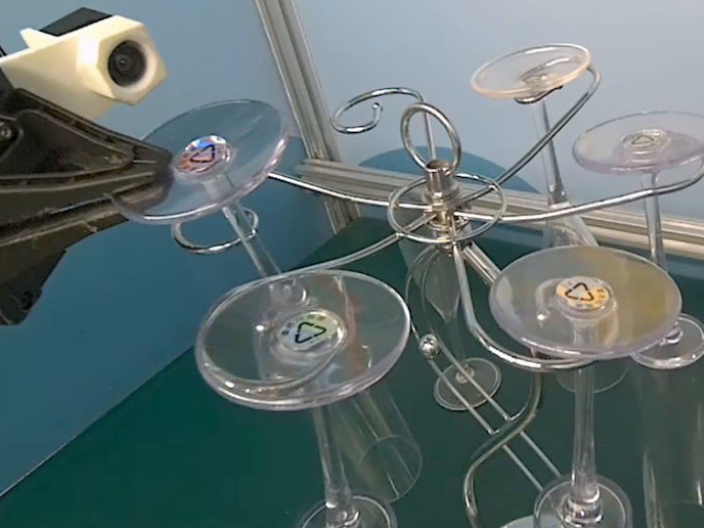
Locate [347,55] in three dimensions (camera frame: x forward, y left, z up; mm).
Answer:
(960, -1, 265)

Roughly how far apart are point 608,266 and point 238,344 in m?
0.137

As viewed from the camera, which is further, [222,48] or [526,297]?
[222,48]

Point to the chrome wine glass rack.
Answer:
(439,195)

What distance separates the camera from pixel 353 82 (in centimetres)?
97.7

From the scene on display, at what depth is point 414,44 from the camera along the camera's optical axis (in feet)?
2.823

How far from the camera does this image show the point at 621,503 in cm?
28.6

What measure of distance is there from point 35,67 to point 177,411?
53.2 centimetres

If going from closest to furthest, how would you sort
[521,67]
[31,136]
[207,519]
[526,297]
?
[526,297] < [31,136] < [521,67] < [207,519]

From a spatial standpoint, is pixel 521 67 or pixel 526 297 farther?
pixel 521 67

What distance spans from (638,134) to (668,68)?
38.8 cm

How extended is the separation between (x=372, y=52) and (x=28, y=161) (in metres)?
0.651

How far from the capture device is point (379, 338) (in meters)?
0.259

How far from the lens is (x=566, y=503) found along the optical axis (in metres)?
0.291

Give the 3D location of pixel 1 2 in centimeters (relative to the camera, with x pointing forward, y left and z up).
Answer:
(81.1, 33.0, 24.7)

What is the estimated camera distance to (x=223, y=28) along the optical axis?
0.967 m

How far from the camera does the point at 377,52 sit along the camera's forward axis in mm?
917

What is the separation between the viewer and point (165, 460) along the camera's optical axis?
2.578 ft
